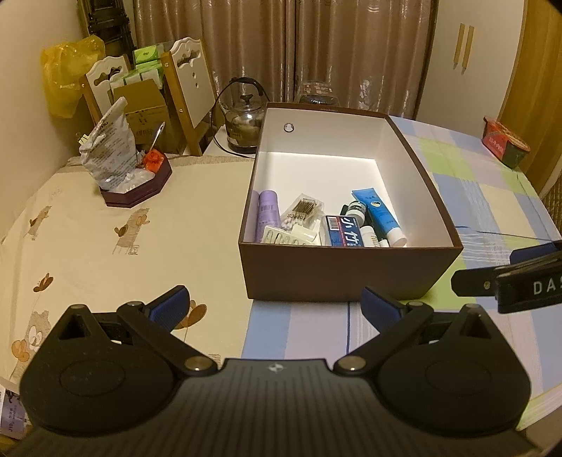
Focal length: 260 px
**What's the z-distance of the surface at (444, 268) from the camera (inches)? Digits only.**
10.5

**Does the surface at (153, 356) or the surface at (344, 64) sit farther from the camera?**
surface at (344, 64)

**Where along the depth axis is the surface at (440, 147), counting from the camera (inches)? Digits only.**
24.3

